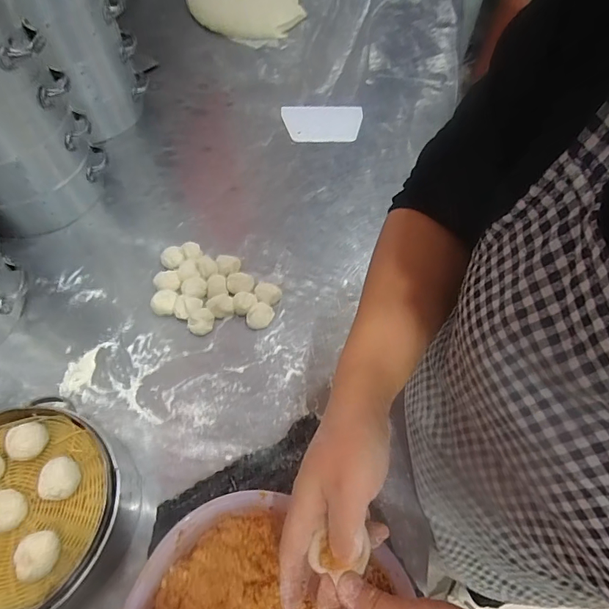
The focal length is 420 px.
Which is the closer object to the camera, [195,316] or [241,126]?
[195,316]

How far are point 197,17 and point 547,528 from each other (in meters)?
1.08

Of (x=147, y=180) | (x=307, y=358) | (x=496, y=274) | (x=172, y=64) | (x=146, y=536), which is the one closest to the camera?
(x=496, y=274)

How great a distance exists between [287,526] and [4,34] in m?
0.60

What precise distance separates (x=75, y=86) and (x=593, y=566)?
0.82 meters

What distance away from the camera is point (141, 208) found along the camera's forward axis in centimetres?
66.7

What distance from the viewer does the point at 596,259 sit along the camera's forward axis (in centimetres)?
18.8

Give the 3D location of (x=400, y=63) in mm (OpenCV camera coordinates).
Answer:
(201, -506, 891)

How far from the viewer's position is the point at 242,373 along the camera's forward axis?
0.54 metres

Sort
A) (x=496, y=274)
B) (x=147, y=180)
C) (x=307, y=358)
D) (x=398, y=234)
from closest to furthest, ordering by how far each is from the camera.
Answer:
1. (x=496, y=274)
2. (x=398, y=234)
3. (x=307, y=358)
4. (x=147, y=180)

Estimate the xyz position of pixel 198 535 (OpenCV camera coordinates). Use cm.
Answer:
(-9.4, 20.5, 37.6)

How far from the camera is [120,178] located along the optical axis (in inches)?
27.78

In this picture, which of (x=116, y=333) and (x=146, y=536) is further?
(x=116, y=333)

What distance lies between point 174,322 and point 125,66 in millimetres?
477

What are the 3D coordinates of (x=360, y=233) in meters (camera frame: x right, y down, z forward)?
(0.087, -0.109, 0.655)

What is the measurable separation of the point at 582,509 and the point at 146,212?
643mm

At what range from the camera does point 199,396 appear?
0.52 m

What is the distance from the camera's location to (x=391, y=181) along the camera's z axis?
71.3 centimetres

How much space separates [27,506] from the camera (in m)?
0.40

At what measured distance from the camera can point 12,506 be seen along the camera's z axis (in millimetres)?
394

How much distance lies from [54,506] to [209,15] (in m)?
0.96

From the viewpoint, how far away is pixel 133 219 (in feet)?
2.15

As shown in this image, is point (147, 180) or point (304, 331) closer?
point (304, 331)
